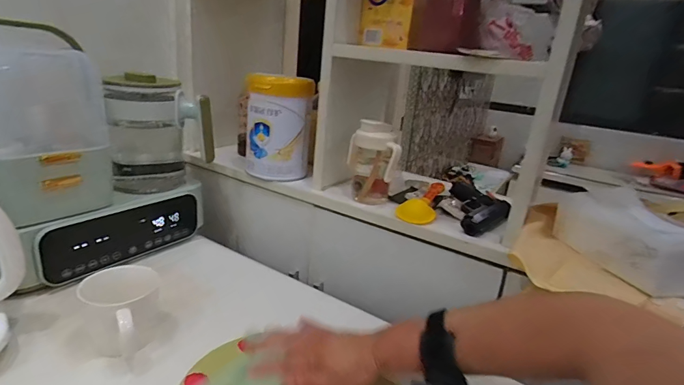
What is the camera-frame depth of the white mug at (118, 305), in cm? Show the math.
Edge pixels: (118, 265), (118, 356)
Actual span parallel to the image plane ≈ 10.9 cm
Span in the image = 356 - 265 = 91 px
Focal length ≈ 390 px
Distance from the camera = focal length · actual span / span in the image = 390 · 10.9 / 91 = 46.7 cm
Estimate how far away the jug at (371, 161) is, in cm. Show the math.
Edge pixels: (381, 121), (362, 203)
Actual span parallel to the image plane ≈ 15.2 cm
Span in the image = √((381 - 362)² + (203 - 121)²) = 84 px
Distance from the camera = focal length · actual span / span in the image = 390 · 15.2 / 84 = 70.6 cm
